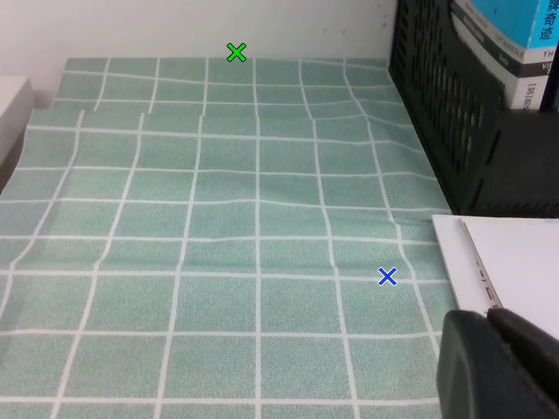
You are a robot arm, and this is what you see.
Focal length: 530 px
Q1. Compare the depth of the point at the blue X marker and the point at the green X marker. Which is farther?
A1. The point at the green X marker is more distant.

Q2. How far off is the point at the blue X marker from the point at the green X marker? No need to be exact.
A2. I get 14 inches.

